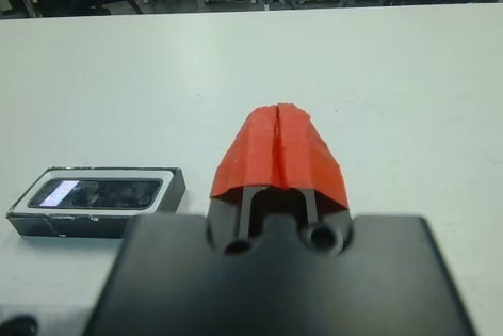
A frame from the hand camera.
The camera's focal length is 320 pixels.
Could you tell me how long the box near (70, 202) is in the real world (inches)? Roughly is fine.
Best guess, 4 in.
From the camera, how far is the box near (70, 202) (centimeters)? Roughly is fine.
21 cm or so.
